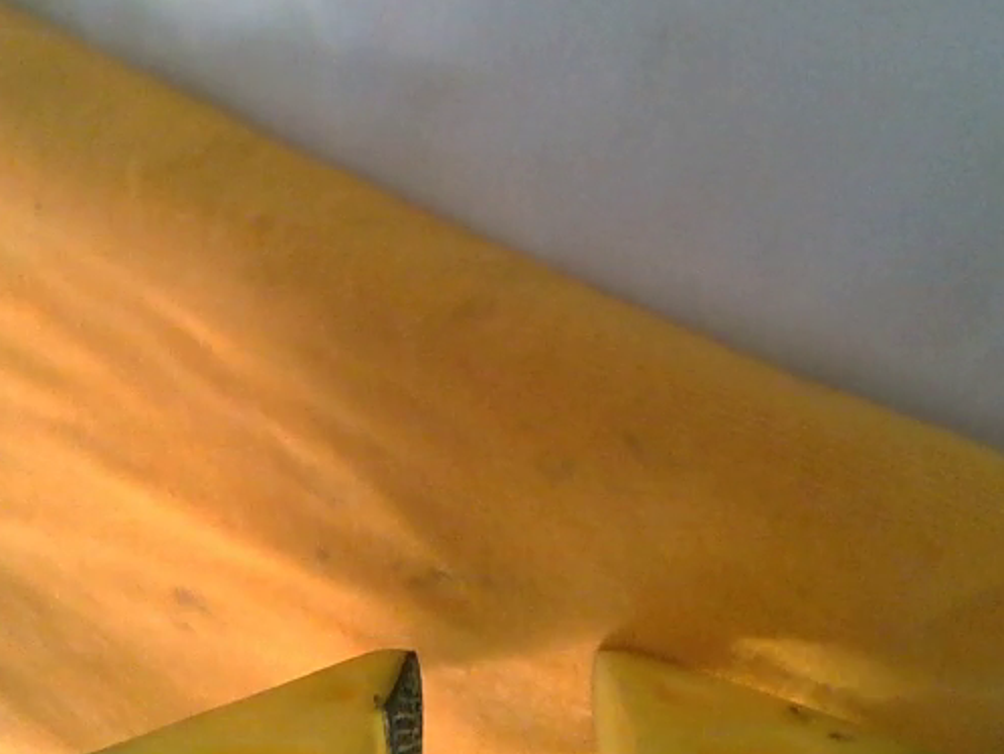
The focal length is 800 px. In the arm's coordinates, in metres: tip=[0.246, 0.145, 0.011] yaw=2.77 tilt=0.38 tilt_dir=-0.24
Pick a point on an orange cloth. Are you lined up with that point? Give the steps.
Orange cloth: pixel (217, 425)
Spot straight below the gripper: (508, 689)
Offset right in the picture ~ -0.035 m
Offset up in the picture ~ 0.029 m
Picture right, in the arm's axes = (cos(yaw), sin(yaw)) = (cos(2.77), sin(2.77)) = (-0.932, 0.363)
Picture up, in the arm's axes = (-sin(yaw), cos(yaw)) = (-0.363, -0.932)
Move = offset right * picture right + offset up * picture up = -0.035 * (-0.932, 0.363) + 0.029 * (-0.363, -0.932) = (0.022, -0.040) m
Goal = tip + move = (0.246, 0.145) + (0.022, -0.040) = (0.268, 0.105) m
Distance to move = sqrt(0.022**2 + (-0.040)**2) = 0.046 m
Lined up (within 0.02 m)? 0.046 >= 0.02, so no
